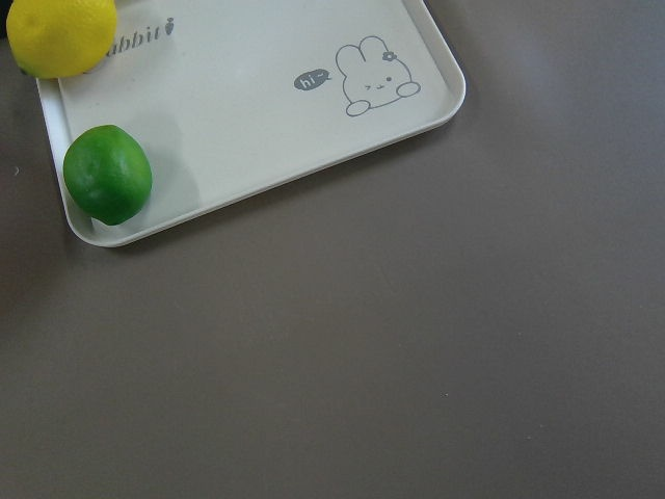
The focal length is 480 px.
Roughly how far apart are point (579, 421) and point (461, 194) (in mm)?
165

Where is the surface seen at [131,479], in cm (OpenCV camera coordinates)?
(-12.8, 14.5, 30.7)

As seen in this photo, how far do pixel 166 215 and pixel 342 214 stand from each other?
0.13 m

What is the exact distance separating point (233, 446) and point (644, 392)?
26.2 cm

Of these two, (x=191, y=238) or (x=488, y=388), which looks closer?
(x=488, y=388)

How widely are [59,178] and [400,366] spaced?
0.28m

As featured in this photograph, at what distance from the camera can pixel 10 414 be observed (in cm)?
32.3

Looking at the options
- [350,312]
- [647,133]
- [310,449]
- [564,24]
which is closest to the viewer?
[310,449]

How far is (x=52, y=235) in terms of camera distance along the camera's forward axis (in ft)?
1.17

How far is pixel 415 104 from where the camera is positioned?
366 millimetres

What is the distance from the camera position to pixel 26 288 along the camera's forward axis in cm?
34.6

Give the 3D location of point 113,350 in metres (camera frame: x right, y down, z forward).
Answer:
(-0.150, 0.067, 0.330)

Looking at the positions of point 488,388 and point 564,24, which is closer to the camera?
point 488,388

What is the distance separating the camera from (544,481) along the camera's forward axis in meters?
0.29

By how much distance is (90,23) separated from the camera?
1.170ft

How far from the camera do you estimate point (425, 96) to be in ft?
1.20

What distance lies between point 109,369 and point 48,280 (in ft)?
0.27

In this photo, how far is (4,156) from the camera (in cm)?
37.8

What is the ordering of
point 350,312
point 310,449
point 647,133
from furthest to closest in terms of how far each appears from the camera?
point 647,133 > point 350,312 > point 310,449

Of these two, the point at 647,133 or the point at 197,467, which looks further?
the point at 647,133

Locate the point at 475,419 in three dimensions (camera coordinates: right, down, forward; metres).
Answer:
(0.089, 0.105, 0.304)

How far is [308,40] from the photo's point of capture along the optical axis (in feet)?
1.27

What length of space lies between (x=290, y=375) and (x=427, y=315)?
0.326 feet
